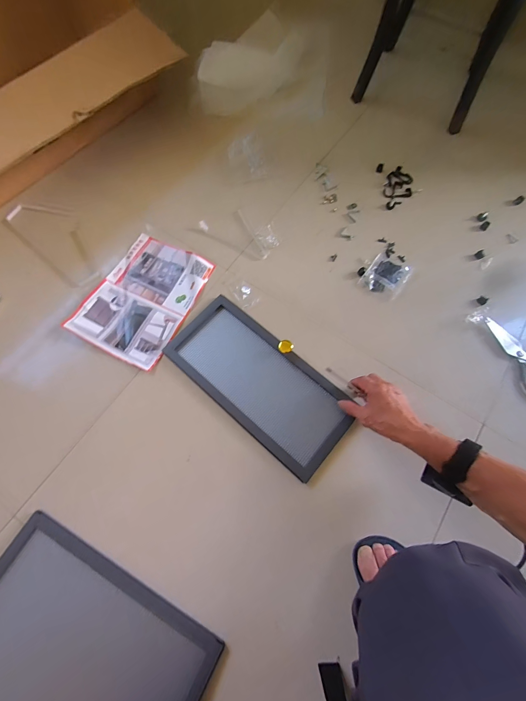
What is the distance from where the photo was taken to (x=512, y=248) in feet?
2.332

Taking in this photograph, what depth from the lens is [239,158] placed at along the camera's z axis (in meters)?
0.752

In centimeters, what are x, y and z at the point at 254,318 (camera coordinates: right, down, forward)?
(-1.8, -6.9, 62.7)

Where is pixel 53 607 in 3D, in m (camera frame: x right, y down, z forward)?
(-0.318, 0.390, 0.449)

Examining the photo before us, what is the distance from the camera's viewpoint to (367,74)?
0.818m

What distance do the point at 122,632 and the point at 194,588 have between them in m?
0.113

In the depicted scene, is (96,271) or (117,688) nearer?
(117,688)

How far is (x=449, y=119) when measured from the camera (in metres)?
0.800

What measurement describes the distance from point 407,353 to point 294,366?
246 millimetres

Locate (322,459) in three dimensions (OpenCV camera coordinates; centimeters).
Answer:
(10.3, 19.1, 51.6)

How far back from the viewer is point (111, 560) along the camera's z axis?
18.69 inches

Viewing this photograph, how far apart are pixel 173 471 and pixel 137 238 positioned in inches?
20.65

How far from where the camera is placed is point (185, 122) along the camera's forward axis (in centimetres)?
84.5

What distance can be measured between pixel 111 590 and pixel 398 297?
0.741 meters

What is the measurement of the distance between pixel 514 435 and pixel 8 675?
0.905 m

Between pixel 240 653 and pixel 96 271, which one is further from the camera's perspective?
pixel 96 271

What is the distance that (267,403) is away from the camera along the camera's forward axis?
0.555 meters

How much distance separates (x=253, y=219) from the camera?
27.65 inches

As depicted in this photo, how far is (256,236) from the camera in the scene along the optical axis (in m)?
0.686

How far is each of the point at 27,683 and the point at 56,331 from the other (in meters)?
0.543

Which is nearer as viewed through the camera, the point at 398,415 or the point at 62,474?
the point at 398,415
